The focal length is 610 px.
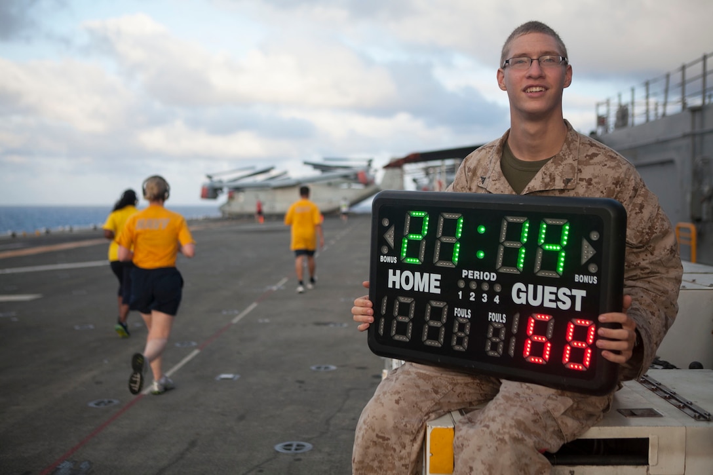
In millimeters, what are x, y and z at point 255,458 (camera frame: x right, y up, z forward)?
(-745, -1630, 4500)

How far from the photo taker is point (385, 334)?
274cm

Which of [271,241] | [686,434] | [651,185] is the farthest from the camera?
[271,241]

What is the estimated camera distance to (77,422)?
5.32 metres

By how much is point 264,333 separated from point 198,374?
217 cm

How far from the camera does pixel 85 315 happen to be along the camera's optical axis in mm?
10570

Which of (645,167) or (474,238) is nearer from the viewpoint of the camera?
(474,238)

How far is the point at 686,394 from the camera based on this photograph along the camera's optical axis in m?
2.81

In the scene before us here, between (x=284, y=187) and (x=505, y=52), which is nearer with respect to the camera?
(x=505, y=52)

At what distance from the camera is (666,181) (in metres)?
18.6

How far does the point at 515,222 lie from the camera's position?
246cm

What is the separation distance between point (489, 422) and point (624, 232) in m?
0.89

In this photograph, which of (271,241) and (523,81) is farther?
(271,241)

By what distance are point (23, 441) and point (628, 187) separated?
4822 mm

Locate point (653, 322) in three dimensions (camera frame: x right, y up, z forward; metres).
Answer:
(1.22, -0.35, 2.52)

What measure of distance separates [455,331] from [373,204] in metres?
0.67

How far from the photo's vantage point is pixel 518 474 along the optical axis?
7.49 feet

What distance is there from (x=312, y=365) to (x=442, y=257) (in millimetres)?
4829

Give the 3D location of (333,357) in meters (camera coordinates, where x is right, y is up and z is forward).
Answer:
(-0.29, -1.47, 7.50)

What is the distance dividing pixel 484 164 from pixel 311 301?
28.9 feet

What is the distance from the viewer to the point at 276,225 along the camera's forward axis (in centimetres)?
4650

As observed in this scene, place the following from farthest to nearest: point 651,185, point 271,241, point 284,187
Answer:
point 284,187 → point 271,241 → point 651,185

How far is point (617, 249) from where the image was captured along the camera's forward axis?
2.25m
